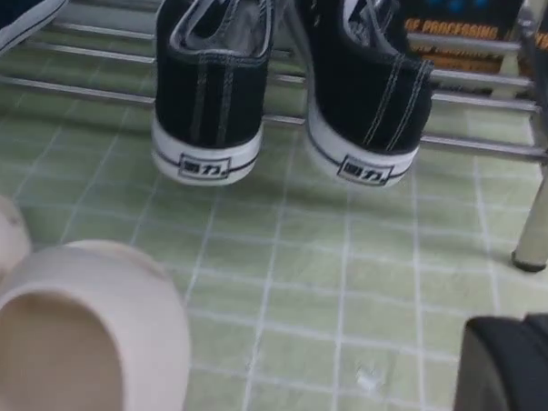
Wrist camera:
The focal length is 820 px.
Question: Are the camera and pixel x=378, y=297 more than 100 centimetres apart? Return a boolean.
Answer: False

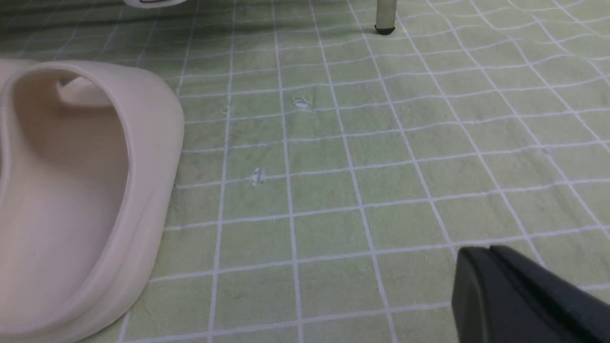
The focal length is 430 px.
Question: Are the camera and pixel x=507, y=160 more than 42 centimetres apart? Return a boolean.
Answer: False

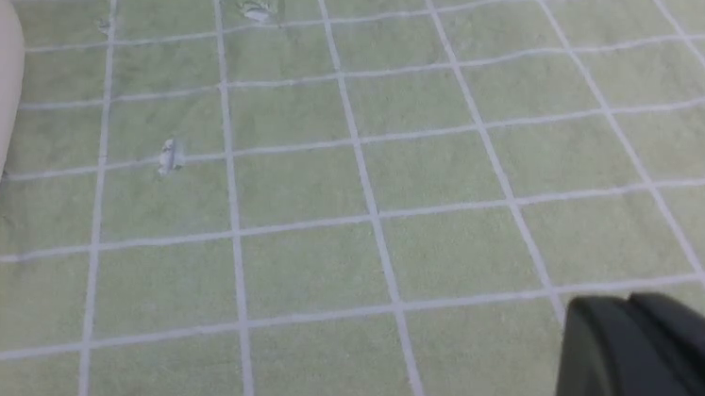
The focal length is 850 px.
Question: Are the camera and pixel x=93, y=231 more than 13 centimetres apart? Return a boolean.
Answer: True

